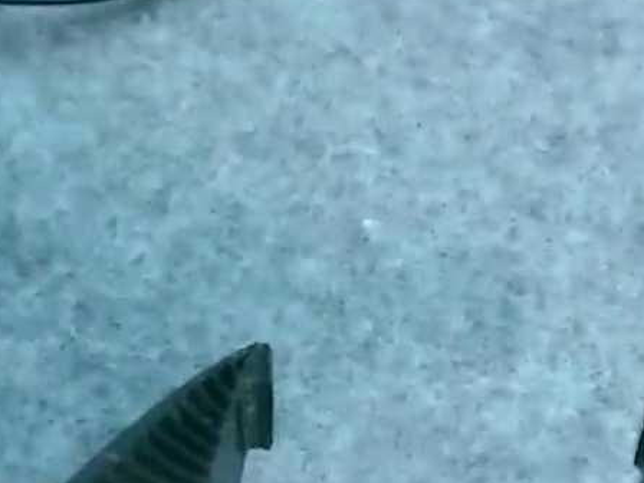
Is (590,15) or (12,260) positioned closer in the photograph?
(12,260)

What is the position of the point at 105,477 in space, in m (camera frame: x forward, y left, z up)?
(0.089, 0.030, -0.032)

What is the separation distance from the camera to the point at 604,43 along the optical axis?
14.6cm

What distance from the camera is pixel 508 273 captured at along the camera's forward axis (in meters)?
0.139

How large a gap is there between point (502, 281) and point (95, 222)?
0.278 feet

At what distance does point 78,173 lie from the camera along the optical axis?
5.05 inches

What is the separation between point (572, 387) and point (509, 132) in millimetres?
57

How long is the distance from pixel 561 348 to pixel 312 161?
6.7 centimetres

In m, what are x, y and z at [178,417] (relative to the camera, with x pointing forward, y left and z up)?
(0.101, 0.022, -0.027)

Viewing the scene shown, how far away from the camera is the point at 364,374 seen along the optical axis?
5.24 inches

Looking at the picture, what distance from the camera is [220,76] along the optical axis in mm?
134

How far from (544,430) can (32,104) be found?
124 mm

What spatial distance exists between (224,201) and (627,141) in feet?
0.296

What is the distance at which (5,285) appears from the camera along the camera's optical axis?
0.410 ft

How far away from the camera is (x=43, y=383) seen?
4.90 inches

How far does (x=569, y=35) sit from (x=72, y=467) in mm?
138

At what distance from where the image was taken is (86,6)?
131 millimetres

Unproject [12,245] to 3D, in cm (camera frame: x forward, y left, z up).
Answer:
(12.6, 5.9, -0.1)

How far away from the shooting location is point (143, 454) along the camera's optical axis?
0.093 meters
